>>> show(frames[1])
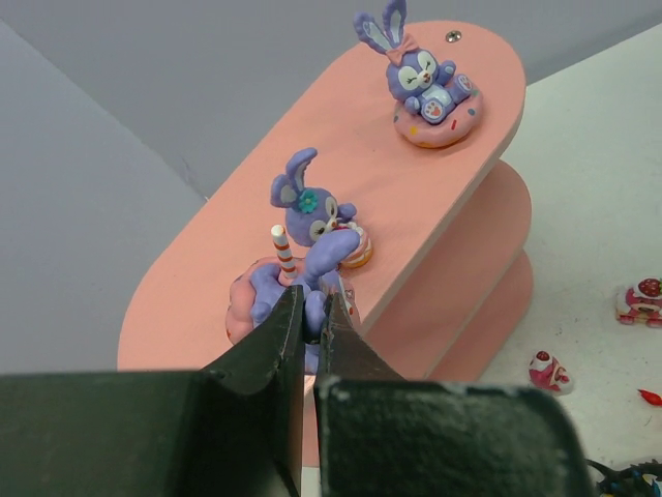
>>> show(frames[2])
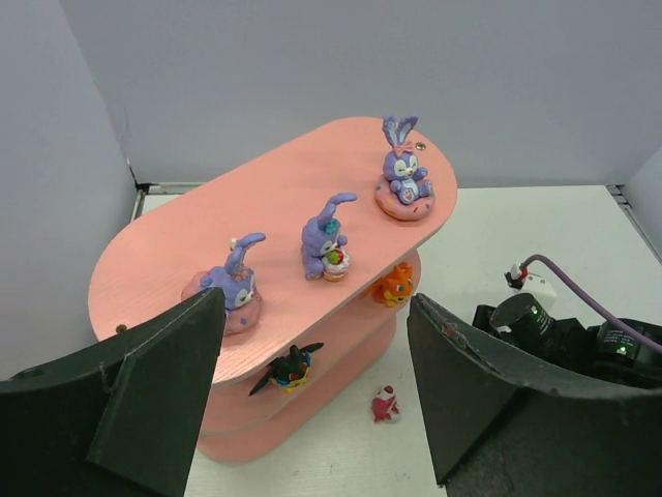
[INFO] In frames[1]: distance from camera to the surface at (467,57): 314 mm
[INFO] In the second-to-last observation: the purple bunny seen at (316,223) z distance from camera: 232 mm
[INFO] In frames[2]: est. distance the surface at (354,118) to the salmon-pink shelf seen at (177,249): 258 mm
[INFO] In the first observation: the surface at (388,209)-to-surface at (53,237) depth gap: 206 mm
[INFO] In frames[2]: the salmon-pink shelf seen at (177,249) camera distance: 358 mm
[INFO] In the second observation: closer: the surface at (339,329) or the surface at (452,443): the surface at (452,443)
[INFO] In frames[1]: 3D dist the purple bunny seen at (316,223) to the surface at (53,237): 411 mm
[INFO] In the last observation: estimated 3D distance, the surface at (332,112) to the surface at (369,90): 82 mm
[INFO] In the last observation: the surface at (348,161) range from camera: 443 mm
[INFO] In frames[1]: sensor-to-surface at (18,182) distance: 466 mm
